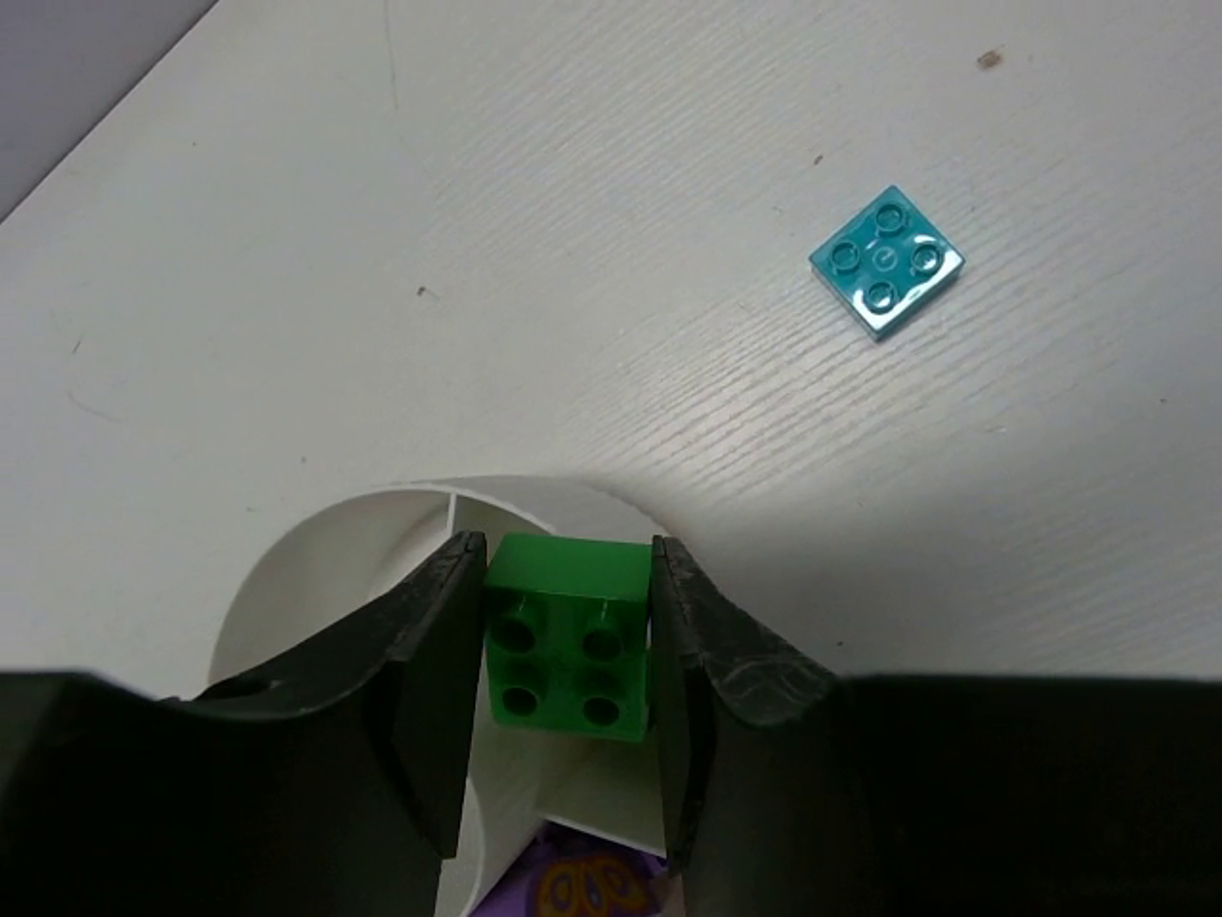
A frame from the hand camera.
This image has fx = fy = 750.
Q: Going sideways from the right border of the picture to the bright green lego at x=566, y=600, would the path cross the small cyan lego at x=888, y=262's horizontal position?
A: yes
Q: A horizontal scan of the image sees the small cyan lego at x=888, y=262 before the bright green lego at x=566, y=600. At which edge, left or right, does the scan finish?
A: left
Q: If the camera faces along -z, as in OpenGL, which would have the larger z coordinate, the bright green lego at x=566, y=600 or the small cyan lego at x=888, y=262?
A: the bright green lego
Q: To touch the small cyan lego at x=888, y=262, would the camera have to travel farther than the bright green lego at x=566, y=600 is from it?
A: yes
